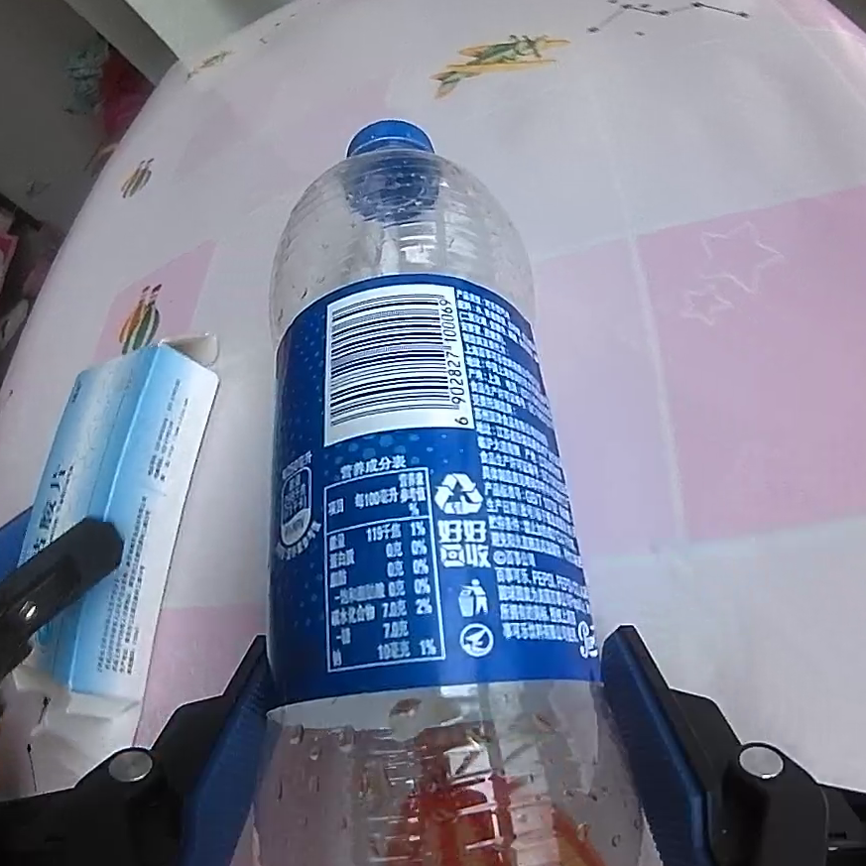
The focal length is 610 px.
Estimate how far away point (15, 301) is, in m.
1.839
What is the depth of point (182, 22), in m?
0.642
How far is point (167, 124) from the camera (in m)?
0.441
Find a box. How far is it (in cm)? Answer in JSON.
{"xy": [125, 450], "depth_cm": 20.1}
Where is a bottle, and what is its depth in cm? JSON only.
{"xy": [449, 830], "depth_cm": 7.4}
